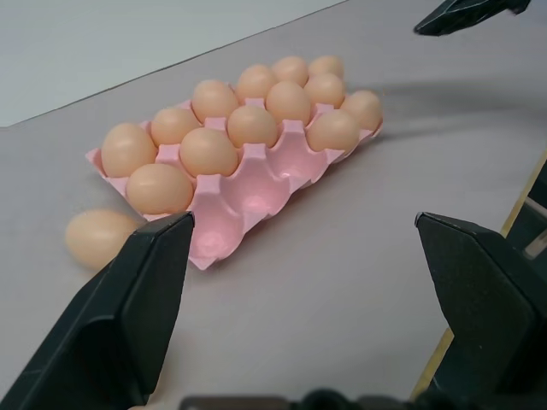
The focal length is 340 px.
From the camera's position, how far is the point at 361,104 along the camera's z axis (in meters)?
0.29

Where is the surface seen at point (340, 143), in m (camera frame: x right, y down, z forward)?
(0.052, -0.050, 0.263)

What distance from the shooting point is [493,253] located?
0.07m

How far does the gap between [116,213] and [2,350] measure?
94 millimetres

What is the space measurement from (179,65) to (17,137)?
0.606ft

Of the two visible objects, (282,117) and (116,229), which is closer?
(116,229)

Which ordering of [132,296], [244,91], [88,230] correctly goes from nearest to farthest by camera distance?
[132,296]
[88,230]
[244,91]

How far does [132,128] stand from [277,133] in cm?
10.9

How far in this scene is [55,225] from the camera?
23.5 cm

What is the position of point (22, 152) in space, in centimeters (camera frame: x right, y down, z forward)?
(-21.2, -4.6, 27.9)

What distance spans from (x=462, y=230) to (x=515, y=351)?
0.03 metres

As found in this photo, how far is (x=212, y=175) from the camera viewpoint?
23.5cm

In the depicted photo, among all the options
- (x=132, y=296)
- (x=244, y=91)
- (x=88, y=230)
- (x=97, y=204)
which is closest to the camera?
(x=132, y=296)

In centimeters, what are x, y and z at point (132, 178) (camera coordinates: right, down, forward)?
(-8.9, -1.8, 21.2)

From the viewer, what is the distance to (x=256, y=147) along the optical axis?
25.0 centimetres

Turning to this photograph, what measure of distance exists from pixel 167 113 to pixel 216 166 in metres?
0.06

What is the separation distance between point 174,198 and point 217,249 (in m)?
0.04

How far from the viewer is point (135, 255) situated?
70 mm

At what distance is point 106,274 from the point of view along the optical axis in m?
0.07

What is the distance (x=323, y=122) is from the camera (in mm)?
265

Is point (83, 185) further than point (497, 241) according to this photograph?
Yes

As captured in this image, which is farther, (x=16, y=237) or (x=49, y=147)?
(x=49, y=147)

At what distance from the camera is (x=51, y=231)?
23.2cm
